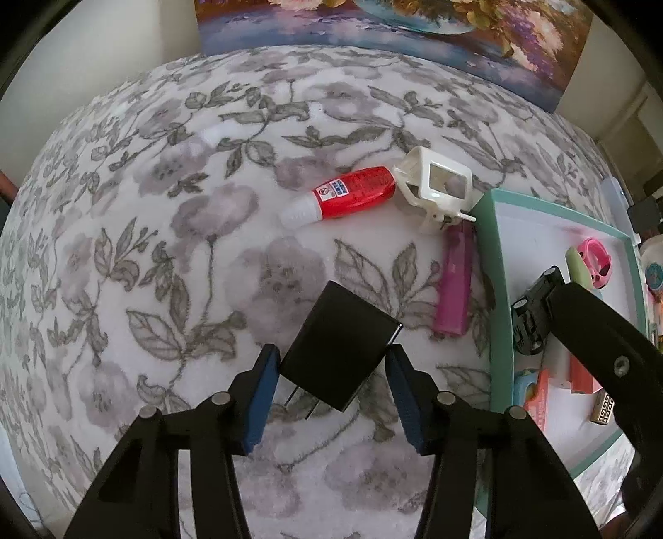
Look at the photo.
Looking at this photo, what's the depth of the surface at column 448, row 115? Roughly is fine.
About 197mm.
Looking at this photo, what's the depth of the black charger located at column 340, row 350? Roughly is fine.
About 114mm.
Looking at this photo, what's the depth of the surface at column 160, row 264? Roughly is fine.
About 150mm.
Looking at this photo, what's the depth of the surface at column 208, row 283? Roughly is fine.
About 147mm.
